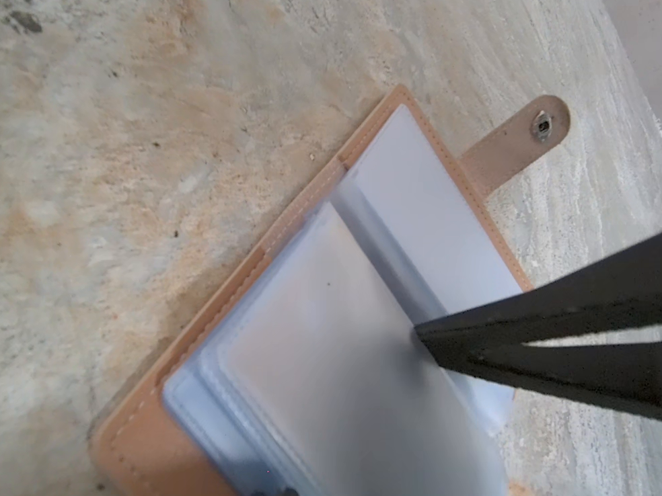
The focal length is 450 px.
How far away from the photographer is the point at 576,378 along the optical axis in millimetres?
127

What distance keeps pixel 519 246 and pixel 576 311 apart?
0.447 feet

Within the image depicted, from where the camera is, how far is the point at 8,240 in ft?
0.256

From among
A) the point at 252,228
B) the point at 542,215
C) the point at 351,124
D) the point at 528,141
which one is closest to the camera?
the point at 252,228

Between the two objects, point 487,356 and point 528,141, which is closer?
point 487,356

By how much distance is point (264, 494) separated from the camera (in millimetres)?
88

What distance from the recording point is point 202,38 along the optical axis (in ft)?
0.410

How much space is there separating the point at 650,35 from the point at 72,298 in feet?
2.243

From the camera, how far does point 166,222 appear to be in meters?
0.102

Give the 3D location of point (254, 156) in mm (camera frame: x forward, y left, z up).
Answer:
(127, 23, 24)

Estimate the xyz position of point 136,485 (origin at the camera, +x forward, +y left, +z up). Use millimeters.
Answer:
(82, 38, -43)

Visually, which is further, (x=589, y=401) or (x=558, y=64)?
(x=558, y=64)

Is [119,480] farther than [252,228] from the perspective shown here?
No

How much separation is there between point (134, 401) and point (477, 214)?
6.17 inches

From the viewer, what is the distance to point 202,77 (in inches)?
4.77

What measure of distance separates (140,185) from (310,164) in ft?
0.187

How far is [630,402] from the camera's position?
4.93 inches

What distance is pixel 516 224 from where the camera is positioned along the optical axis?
235 millimetres

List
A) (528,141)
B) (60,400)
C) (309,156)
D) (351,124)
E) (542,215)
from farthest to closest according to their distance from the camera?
(542,215)
(528,141)
(351,124)
(309,156)
(60,400)

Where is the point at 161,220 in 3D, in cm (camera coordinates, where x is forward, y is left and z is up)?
(10.1, 4.0, 0.6)

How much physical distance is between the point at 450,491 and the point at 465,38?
0.211 metres

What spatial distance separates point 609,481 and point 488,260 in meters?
0.127

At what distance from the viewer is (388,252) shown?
0.477ft
